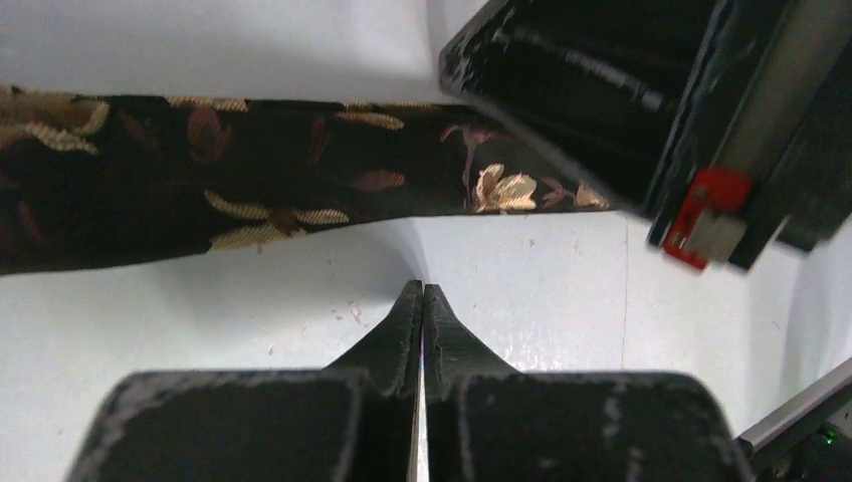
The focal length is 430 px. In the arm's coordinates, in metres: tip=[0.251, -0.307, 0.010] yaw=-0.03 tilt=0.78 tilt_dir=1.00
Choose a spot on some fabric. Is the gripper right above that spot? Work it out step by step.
Fabric: pixel (146, 178)
Where the gripper would land: (416, 289)
Error right in the picture ≈ -0.074 m
Error up in the picture ≈ 0.044 m
Picture right, in the arm's axes = (cos(yaw), sin(yaw)) = (cos(-0.03), sin(-0.03)) = (1.000, -0.030)
Picture up, in the arm's axes = (-sin(yaw), cos(yaw)) = (0.030, 1.000)
Move = error right × picture right + error up × picture up = -0.074 × (1.000, -0.030) + 0.044 × (0.030, 1.000) = (-0.073, 0.046) m
New position = tip + move = (0.251, -0.307) + (-0.073, 0.046) = (0.178, -0.261) m
Length of the move = √((-0.073)² + 0.046²) = 0.086 m
Lined up (within 0.02 m)? 0.086 ≥ 0.02, so no
